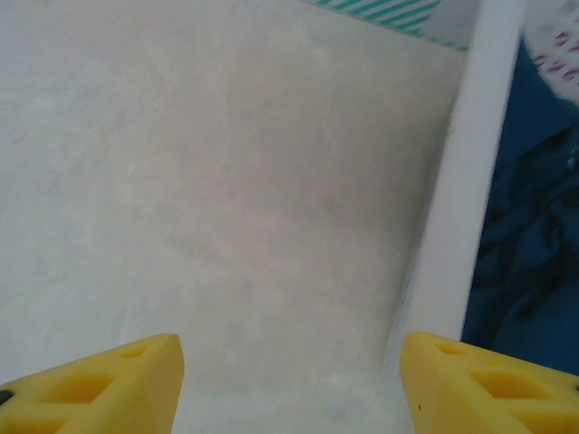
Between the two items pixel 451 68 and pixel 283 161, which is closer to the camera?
pixel 283 161

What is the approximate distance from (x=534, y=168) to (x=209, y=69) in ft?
0.691

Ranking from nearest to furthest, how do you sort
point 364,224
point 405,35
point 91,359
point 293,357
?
point 91,359 < point 293,357 < point 364,224 < point 405,35

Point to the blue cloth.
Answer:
[534,226]

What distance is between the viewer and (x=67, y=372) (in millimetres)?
71

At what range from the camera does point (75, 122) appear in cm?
20.1

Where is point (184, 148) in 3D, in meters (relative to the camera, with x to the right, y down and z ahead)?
(-0.059, -0.041, 0.208)

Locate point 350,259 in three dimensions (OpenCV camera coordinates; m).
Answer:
(0.039, 0.025, 0.210)

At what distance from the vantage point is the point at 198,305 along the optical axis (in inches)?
7.53

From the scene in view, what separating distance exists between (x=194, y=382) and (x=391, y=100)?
0.687 feet

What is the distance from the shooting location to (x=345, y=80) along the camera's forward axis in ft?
0.771

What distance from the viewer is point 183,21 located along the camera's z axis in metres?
0.225

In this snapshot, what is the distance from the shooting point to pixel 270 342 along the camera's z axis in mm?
193

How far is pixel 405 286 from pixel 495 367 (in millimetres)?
146

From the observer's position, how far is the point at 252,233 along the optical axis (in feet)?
0.669

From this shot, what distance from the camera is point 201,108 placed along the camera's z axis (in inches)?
8.46

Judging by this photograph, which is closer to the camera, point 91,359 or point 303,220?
point 91,359

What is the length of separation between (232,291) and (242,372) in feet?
0.139
